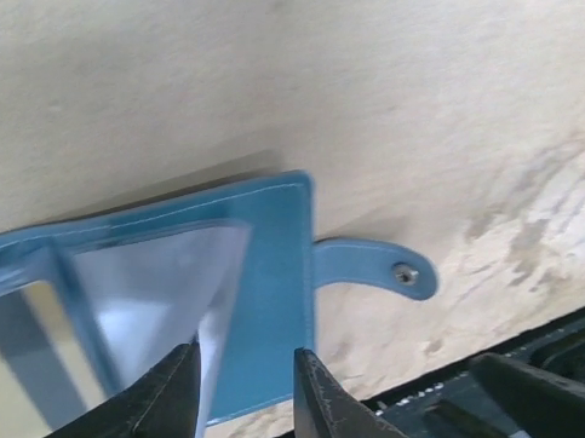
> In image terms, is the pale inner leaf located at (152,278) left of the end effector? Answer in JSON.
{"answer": true}
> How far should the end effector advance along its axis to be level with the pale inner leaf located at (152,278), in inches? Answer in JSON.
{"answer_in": 0.9}
